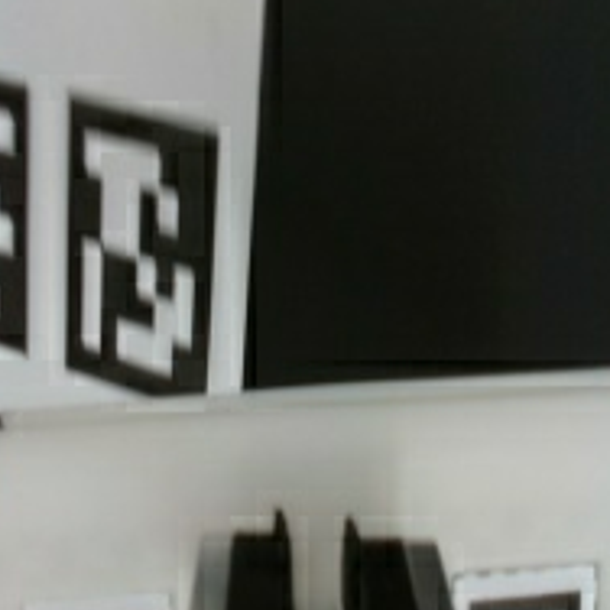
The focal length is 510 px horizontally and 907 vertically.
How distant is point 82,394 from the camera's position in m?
0.161

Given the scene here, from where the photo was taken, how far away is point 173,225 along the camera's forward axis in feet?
0.493

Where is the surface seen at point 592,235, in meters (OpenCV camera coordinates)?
(0.072, -0.010, 0.131)

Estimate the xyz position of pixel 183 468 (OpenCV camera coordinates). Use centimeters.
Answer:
(-2.6, 2.0, 11.0)

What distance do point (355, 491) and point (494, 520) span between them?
1.20 inches

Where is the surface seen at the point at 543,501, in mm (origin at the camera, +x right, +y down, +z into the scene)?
(52, 24, 113)

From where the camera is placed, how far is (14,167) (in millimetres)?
159

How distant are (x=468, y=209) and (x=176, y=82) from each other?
8.3cm

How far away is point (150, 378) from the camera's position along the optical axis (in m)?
0.156

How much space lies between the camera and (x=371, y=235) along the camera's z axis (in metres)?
0.141

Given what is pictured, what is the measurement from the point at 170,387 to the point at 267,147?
5.1 centimetres

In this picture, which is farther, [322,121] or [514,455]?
[322,121]

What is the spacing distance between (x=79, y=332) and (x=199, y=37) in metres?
0.064

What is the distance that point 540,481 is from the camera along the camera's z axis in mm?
113

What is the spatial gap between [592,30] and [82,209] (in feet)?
0.465

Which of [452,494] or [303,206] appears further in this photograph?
[303,206]

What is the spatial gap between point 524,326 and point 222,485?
0.082 metres

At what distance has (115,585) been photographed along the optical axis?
0.366 feet

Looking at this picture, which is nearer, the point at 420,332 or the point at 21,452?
the point at 21,452

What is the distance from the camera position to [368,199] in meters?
0.140

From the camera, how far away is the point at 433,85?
0.440 feet
